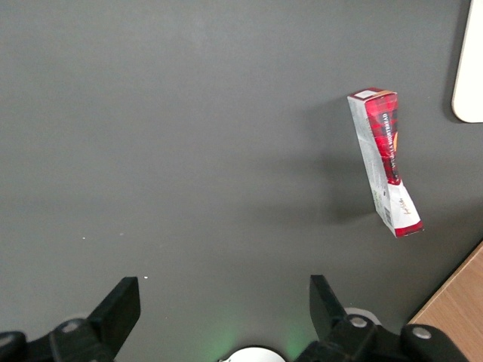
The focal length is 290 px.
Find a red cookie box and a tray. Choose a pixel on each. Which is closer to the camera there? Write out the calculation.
Red cookie box: at (386, 162), depth ≈ 39.0 cm
Tray: at (469, 68), depth ≈ 43.4 cm
Compare the depths: 39.0 < 43.4
Closer: red cookie box
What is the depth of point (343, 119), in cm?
47.7
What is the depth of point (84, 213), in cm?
57.2
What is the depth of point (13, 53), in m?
0.483
